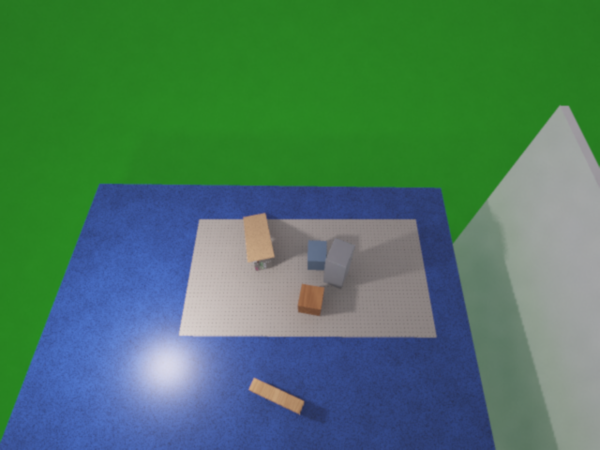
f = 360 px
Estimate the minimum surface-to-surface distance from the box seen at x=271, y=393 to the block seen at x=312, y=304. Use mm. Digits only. 187
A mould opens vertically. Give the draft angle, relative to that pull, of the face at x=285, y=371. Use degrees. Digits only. 90
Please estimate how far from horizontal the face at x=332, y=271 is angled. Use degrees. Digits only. 90
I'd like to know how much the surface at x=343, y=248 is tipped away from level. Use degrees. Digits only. 0
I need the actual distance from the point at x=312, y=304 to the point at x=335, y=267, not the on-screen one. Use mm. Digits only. 108
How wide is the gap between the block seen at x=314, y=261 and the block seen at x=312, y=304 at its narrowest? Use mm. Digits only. 63
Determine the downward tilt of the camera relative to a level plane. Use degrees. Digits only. 60
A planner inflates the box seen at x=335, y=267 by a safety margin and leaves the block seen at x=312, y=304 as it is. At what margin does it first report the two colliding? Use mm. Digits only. 33
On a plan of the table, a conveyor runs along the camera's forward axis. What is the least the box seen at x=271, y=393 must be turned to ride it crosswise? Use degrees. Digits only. 23
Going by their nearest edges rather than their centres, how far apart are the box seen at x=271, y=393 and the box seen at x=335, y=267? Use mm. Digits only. 288
